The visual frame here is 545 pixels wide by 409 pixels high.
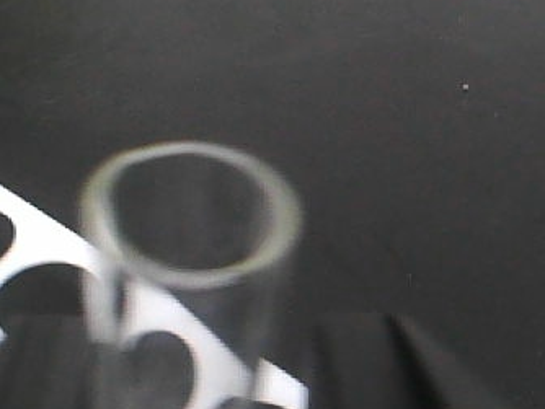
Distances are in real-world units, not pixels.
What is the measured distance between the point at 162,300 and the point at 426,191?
0.993ft

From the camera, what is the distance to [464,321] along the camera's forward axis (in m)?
0.316

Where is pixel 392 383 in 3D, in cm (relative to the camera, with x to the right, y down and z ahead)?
(1.4, 2.1, 9.7)

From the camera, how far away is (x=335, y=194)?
36.7 centimetres

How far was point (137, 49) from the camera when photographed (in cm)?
45.1

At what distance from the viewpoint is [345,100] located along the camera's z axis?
16.76 inches

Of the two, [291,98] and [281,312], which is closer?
[281,312]

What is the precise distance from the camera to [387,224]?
35.5cm

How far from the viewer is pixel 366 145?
0.396 meters

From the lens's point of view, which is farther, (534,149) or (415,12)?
(415,12)

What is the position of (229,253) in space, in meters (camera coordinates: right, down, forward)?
(-0.006, 0.006, 0.107)

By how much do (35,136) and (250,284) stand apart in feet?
1.055

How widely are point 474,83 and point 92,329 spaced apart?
381mm

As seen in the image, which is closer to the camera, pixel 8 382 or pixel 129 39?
pixel 8 382

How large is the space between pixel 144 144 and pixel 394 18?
0.650 feet

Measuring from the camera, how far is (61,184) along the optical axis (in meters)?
0.356

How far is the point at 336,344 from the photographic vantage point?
10.2 cm

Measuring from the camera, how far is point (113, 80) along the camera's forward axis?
42.5 centimetres

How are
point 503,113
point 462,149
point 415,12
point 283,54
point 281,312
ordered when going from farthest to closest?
1. point 415,12
2. point 283,54
3. point 503,113
4. point 462,149
5. point 281,312

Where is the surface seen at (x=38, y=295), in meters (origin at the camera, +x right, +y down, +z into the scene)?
(-0.056, 0.022, 0.193)

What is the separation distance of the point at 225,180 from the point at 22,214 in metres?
0.111

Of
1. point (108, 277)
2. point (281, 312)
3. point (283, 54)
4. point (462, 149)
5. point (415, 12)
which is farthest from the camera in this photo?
point (415, 12)

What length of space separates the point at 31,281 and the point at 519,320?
0.200m
